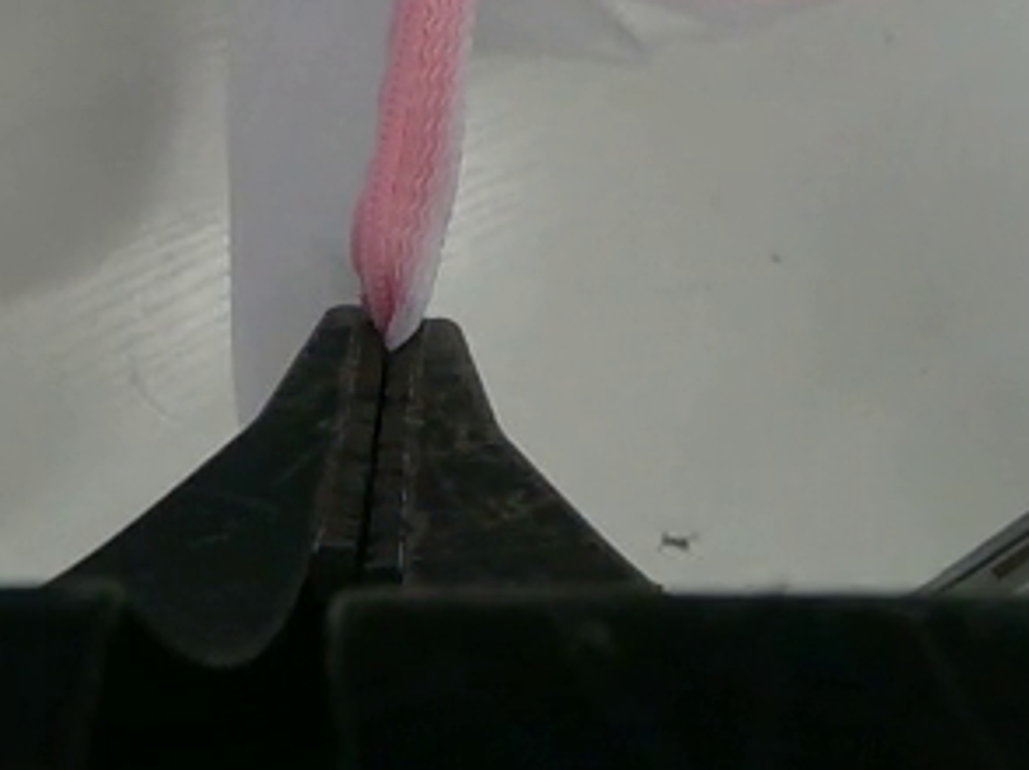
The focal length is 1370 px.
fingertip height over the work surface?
Around 17.6 cm.

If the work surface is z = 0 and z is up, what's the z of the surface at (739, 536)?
Around 0.0 cm.

